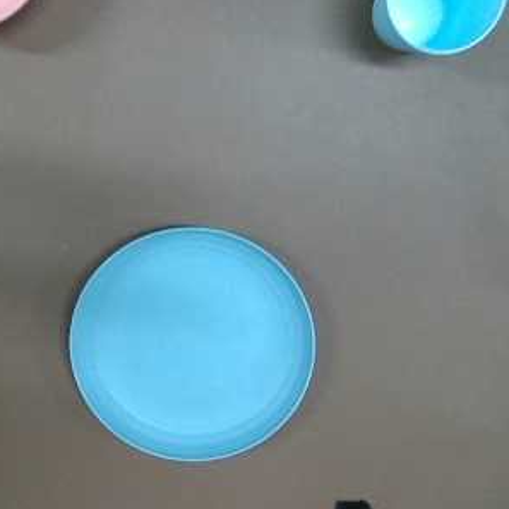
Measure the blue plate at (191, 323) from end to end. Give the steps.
Actual span ≈ 20.2 cm
Edges: (71, 344), (314, 344)
Span in pixels = 314 - 71 = 243 px
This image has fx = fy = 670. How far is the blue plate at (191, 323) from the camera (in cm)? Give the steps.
Distance = focal length × actual span / span in pixels = 670 × 20.2 / 243 = 55.7 cm
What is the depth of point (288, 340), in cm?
55.3
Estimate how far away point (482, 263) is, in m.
0.54
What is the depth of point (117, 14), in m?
0.51
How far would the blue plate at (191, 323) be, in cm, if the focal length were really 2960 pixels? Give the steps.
Distance = focal length × actual span / span in pixels = 2960 × 20.2 / 243 = 246.1 cm
